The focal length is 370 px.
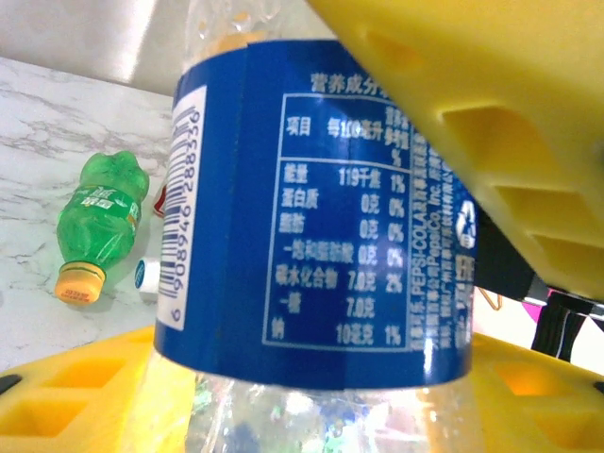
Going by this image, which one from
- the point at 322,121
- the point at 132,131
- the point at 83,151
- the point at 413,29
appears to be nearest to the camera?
the point at 413,29

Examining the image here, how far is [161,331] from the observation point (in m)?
0.07

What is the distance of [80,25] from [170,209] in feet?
1.86

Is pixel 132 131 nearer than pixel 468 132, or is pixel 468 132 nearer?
pixel 468 132

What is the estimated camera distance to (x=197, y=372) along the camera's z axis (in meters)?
0.06

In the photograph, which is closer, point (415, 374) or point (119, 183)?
point (415, 374)

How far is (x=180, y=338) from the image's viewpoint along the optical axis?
6.2 centimetres

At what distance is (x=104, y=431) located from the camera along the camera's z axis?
0.166 feet

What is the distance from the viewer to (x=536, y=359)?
7.1 centimetres

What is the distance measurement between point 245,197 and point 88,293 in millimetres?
267

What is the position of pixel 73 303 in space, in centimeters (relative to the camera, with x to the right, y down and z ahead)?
(-17.3, 6.0, 27.8)

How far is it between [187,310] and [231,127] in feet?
0.10

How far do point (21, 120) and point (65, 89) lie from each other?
10.7 cm

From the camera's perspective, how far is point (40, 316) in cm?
27.3

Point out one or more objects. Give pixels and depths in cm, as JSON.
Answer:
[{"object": "blue label", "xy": [322, 189], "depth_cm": 5.6}]

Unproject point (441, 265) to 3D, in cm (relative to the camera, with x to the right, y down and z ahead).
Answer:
(2.3, 0.7, 6.1)

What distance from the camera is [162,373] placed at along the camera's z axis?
65mm

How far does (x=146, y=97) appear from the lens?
1.942 feet
